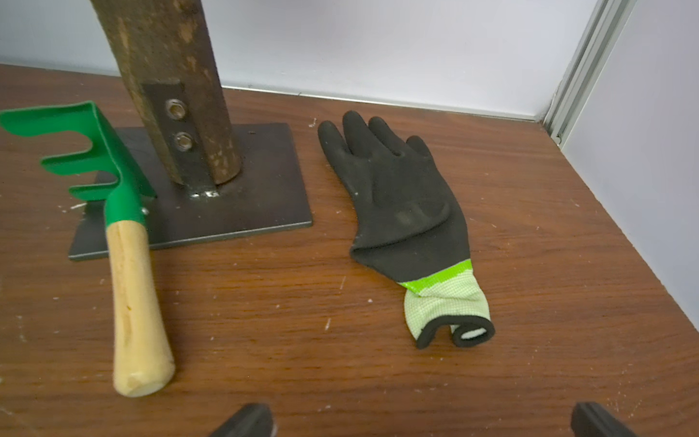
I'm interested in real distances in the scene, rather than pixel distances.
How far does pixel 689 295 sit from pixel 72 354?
1.490 ft

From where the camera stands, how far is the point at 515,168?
1.217 ft

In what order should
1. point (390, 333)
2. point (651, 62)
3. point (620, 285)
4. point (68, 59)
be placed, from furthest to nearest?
point (68, 59) → point (651, 62) → point (620, 285) → point (390, 333)

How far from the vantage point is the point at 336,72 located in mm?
430

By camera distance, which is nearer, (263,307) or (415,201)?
(263,307)

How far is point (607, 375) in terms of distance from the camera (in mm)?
185

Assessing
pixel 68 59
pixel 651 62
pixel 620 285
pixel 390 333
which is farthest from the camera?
pixel 68 59

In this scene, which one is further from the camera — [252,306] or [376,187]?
[376,187]

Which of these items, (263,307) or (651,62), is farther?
(651,62)

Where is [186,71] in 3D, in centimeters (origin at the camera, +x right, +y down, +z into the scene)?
(-9.6, -8.3, 22.4)

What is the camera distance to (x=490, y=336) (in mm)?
190

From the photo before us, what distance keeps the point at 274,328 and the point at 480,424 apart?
13.1 cm

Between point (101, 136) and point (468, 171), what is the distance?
0.310 metres

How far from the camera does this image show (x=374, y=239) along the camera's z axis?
0.781ft

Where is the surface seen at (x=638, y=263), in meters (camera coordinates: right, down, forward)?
(0.276, 0.040, 0.266)

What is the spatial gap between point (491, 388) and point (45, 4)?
0.530 metres

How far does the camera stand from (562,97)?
0.422m

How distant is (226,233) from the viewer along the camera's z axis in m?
0.256

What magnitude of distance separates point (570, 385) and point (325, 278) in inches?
6.88

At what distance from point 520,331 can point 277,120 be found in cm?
31.5

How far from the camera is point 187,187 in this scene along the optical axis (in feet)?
0.897

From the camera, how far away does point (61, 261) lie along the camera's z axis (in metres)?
0.240

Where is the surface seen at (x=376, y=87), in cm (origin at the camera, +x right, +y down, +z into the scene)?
(4.0, -16.0, 43.9)
